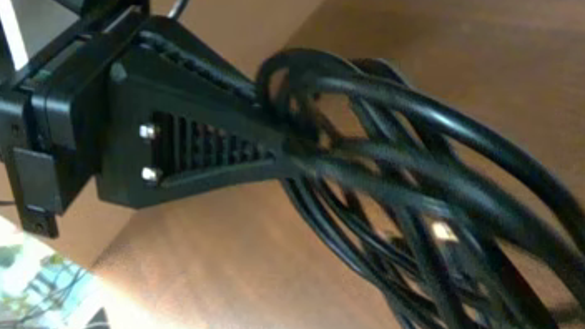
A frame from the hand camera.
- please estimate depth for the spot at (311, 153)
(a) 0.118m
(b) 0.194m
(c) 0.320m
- (b)
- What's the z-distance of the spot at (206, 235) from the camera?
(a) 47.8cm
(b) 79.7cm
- (b)
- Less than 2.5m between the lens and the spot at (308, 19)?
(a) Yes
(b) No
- (a)
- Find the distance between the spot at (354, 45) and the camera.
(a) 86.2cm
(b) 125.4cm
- (a)
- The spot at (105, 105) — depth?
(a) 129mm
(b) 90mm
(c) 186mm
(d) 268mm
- (c)
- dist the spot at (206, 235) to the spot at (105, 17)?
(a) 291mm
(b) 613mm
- (b)
